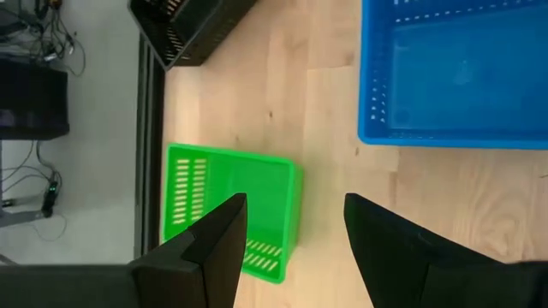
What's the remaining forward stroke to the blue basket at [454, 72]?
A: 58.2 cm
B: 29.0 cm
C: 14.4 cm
C
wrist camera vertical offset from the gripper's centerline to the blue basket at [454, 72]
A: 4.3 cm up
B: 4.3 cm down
A
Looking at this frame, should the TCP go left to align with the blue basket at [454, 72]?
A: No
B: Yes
A
